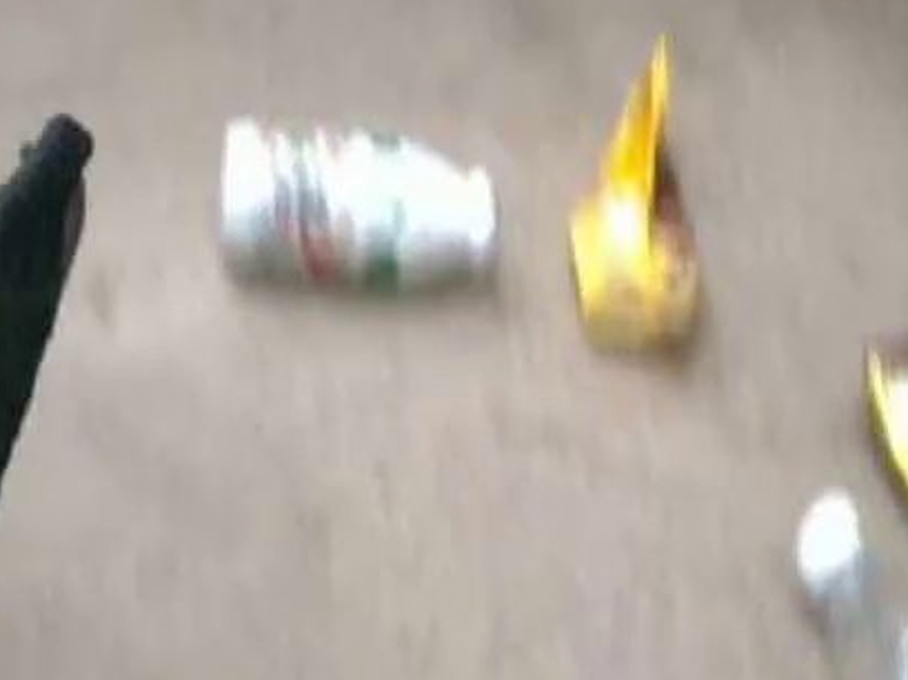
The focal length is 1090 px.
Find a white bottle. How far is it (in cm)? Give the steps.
Position in the image: (325, 205)
Opposite edges: (224, 196), (495, 223)
Span in the image = sqrt((495 - 224)^2 + (223 - 196)^2) = 272 px
Physical span: about 13.3 cm
Distance from the camera = focal length * physical span / span in the image = 1090 * 13.3 / 272 = 53.3 cm
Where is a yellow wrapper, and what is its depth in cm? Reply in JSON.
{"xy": [636, 250], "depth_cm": 56.8}
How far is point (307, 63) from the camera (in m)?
0.655
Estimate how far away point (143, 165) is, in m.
0.559
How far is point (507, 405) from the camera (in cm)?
49.5
